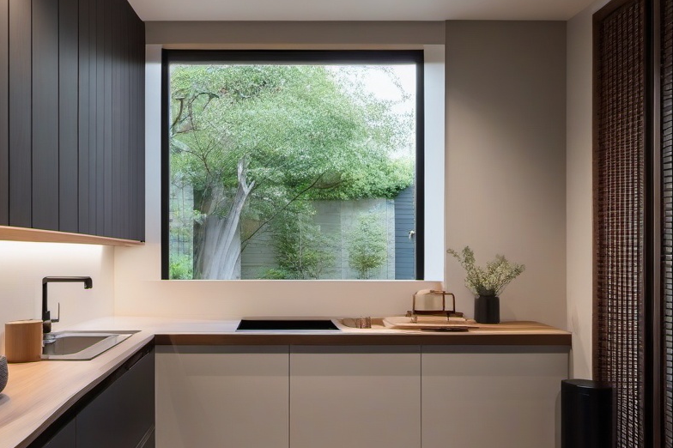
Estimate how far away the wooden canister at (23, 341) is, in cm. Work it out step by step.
Opposite edges: (23, 320), (23, 362)
Physical size: about 15.7 cm
Apparent size = 362 - 320 = 42 px
Focal length: about 530 px
Distance = focal length * physical size / apparent size = 530 * 15.7 / 42 = 198.1 cm
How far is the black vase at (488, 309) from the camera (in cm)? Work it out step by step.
Opposite edges: (486, 295), (486, 324)
Physical size: about 16.5 cm
Apparent size = 324 - 295 = 29 px
Distance = focal length * physical size / apparent size = 530 * 16.5 / 29 = 301.6 cm
